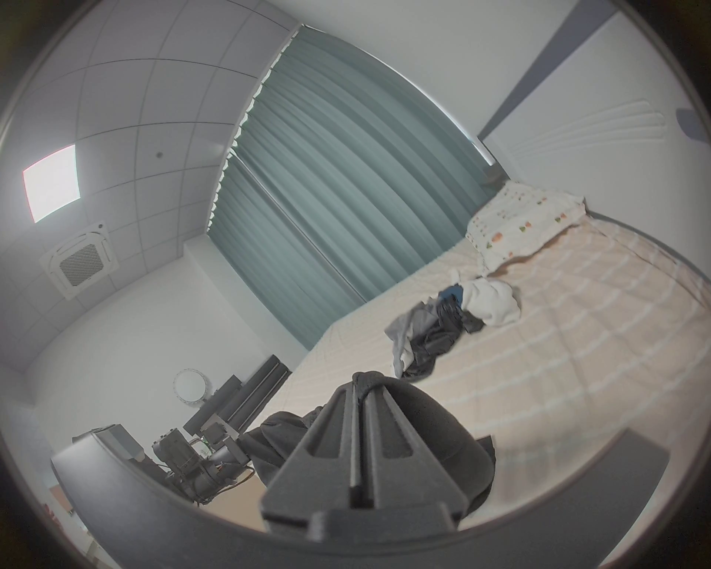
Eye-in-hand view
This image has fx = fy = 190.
Depth reading at the point at (387,230)? ~5.5 feet.
Need to know if the point at (417,203) is further from the camera than the point at (227,207). Reply YES or NO. NO.
Range to the point at (403,125)? ~4.0 feet.
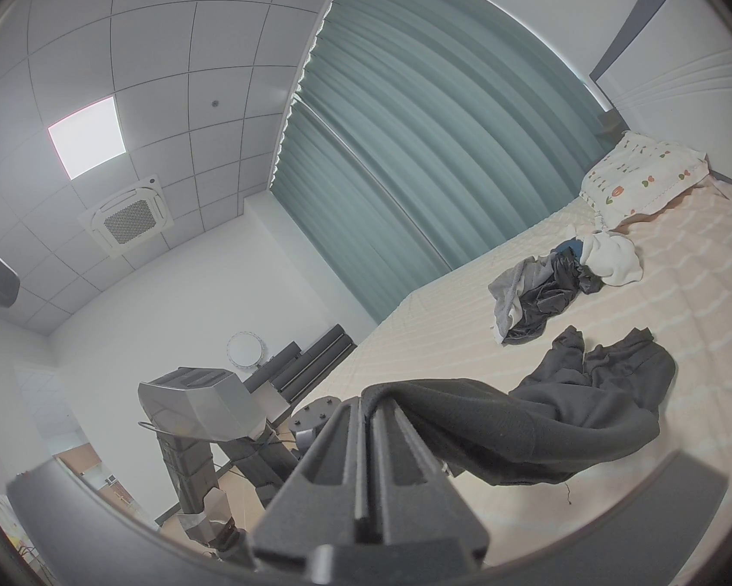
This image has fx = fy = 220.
Depth reading at the point at (430,305)? ~4.4 feet.
Need to know if the point at (298,260) is further from the camera than the point at (257,111). Reply YES or NO. YES.
Range to the point at (280,259)? ~10.6 feet.
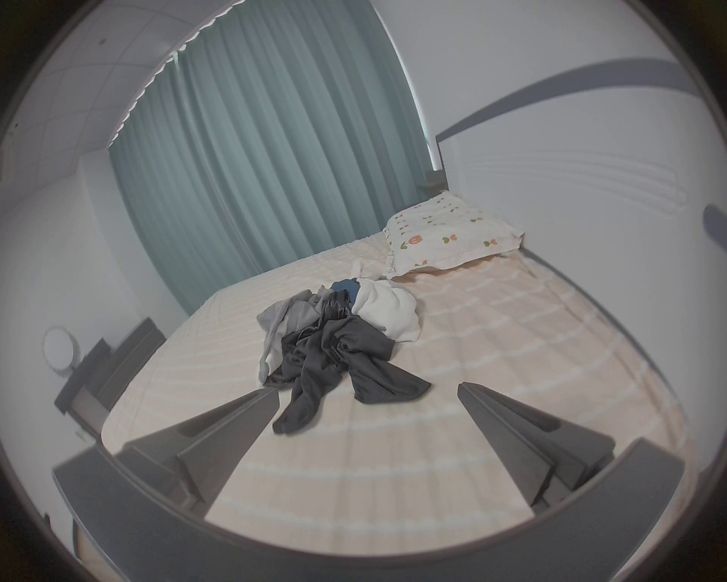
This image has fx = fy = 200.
Depth reading at the point at (457,237)? ~1.8 feet.
Need to know if the point at (225,261) is further from the camera than the point at (482,317). Reply YES or NO. YES.
Range to the point at (517,333)? ~1.0 feet.
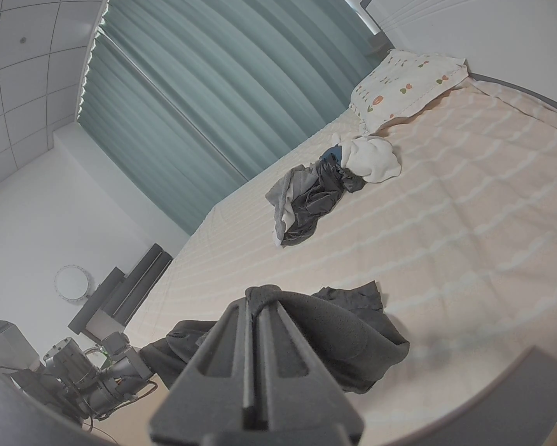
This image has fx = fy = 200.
Depth reading at the point at (337,169)? ~1.8 feet.
Need to know if the point at (144,137) is further from the camera than the point at (386,224). Reply YES or NO. YES.
Range to the point at (209,125)? ~5.7 feet.
